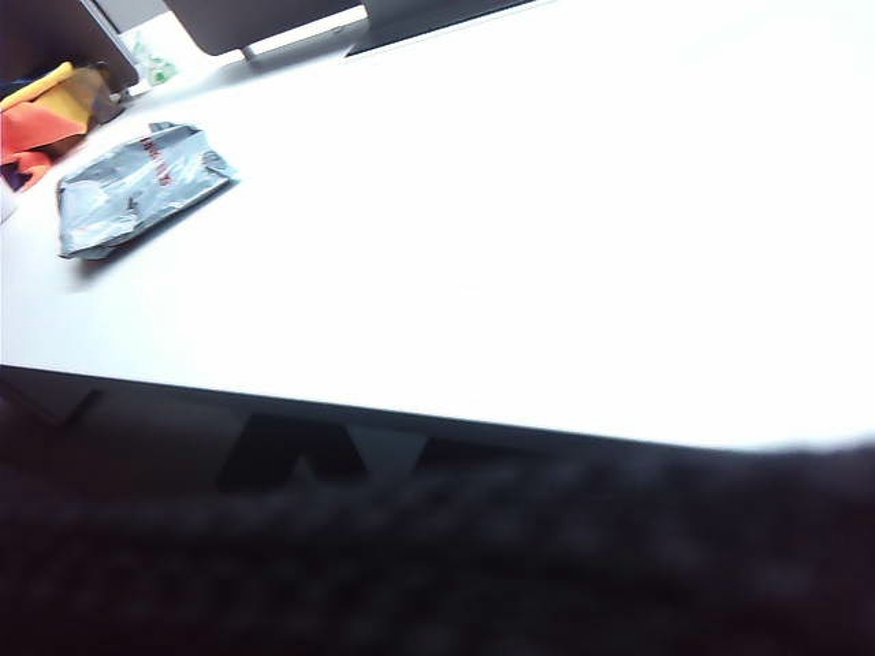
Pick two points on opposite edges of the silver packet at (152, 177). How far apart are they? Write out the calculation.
Real size ≈ 20.6 cm
Endpoints: (59, 233), (208, 144)
Size in pixels = √((208 - 59)² + (233 - 144)²) = 174 px
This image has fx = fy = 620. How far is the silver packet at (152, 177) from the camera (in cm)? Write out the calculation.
Depth = focal length × real size / size in pixels = 620 × 20.6 / 174 = 73.4 cm
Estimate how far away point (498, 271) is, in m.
0.428
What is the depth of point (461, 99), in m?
0.661
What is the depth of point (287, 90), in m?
0.927
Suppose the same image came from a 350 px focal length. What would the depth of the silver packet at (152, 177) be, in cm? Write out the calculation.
Depth = focal length × real size / size in pixels = 350 × 20.6 / 174 = 41.4 cm
